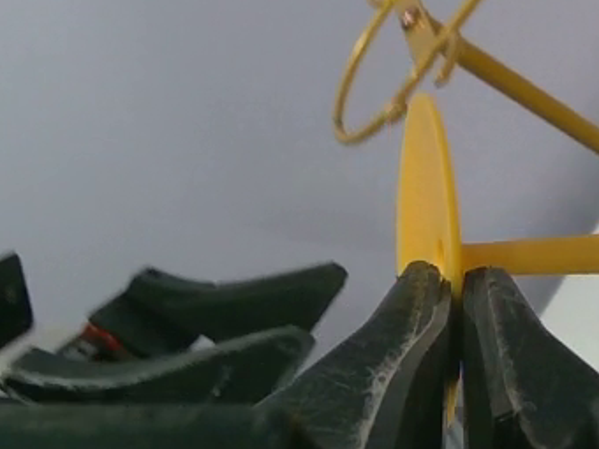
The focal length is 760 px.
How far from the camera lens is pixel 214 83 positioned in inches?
26.01

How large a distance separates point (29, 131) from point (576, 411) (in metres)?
0.64

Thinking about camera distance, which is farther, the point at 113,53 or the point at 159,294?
the point at 113,53

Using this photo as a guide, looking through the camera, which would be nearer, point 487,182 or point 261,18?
point 261,18

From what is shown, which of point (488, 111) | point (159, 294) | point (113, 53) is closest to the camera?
point (159, 294)

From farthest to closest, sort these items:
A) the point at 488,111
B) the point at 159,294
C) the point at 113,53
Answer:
the point at 488,111 → the point at 113,53 → the point at 159,294

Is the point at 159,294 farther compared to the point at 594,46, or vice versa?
the point at 594,46

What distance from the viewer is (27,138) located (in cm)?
66.0

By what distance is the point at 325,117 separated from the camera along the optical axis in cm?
67.9

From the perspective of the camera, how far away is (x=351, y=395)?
8.4cm

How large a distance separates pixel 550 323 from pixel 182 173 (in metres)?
0.35

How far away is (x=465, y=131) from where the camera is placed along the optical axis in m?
0.70

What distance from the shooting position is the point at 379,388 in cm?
8.6

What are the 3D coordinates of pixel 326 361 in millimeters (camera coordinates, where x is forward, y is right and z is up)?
(97, 4, -17)

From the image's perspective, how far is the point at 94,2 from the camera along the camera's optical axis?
631 mm

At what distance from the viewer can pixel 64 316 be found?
2.329ft

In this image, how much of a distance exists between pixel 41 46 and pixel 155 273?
11.08 inches

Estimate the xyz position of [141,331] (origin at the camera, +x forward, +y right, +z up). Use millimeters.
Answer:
(412, -76, -54)

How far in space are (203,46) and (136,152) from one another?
0.10 m

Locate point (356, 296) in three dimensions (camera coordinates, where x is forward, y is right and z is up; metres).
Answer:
(0.736, 0.057, -0.069)

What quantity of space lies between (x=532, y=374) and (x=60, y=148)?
62.2 centimetres

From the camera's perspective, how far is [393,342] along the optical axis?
3.98 inches

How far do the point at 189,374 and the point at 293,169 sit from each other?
0.38 metres
